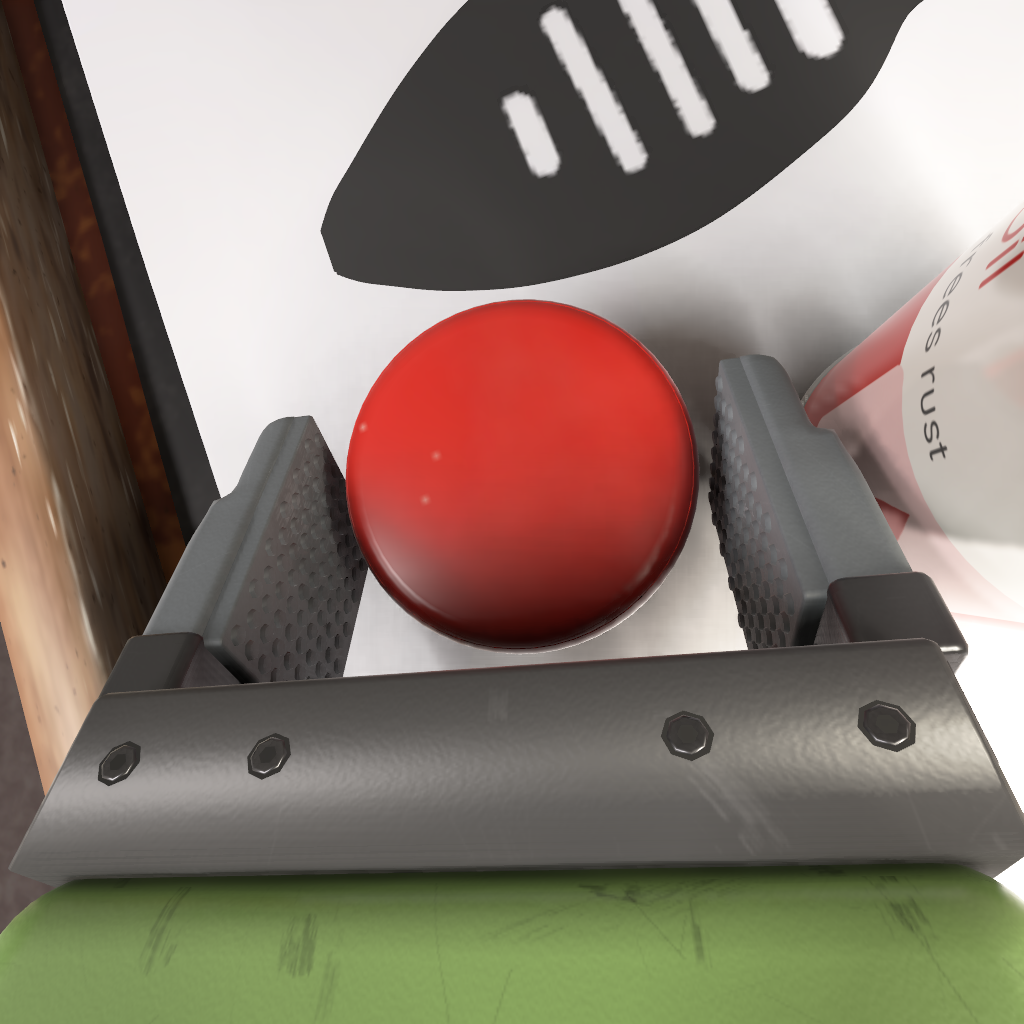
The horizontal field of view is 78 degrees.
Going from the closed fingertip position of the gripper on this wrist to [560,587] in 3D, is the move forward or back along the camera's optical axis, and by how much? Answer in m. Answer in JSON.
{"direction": "back", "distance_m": 0.025}

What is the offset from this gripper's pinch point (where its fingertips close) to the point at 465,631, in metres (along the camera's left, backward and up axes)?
(0.010, 0.023, -0.031)

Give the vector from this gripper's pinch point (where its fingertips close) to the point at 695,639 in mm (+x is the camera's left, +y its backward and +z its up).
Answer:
(-40, -14, -40)

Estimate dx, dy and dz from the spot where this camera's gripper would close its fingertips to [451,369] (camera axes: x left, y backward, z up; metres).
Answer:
(0.013, 0.019, 0.015)

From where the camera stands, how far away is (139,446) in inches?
8.01

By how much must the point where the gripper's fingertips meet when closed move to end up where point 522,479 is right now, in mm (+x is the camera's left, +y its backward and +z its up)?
(0, 23, -5)

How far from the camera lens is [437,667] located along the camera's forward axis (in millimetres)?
154

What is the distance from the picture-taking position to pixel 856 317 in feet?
0.475

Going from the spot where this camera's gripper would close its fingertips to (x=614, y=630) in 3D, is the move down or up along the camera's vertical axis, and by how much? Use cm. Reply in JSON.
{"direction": "down", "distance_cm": 3.9}

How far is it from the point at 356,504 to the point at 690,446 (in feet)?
0.194

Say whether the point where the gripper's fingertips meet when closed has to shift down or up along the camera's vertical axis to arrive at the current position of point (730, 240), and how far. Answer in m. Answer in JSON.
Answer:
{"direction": "up", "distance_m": 0.055}

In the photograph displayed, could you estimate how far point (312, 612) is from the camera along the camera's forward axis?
4.49 inches

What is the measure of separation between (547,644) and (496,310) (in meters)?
0.059

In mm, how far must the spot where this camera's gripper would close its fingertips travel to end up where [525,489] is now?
24

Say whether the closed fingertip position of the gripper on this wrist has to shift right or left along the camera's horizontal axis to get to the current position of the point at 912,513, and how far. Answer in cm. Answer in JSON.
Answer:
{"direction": "right", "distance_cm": 5.5}

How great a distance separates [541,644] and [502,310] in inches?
2.31

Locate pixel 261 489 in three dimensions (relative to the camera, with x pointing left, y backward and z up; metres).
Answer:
(0.043, -0.108, 0.004)

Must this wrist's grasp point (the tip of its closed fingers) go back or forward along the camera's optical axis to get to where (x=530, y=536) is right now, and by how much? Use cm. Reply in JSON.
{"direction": "back", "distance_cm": 2.4}

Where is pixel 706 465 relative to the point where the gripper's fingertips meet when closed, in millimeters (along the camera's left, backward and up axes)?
(-44, -17, 0)

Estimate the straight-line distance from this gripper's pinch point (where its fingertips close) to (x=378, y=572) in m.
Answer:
0.039
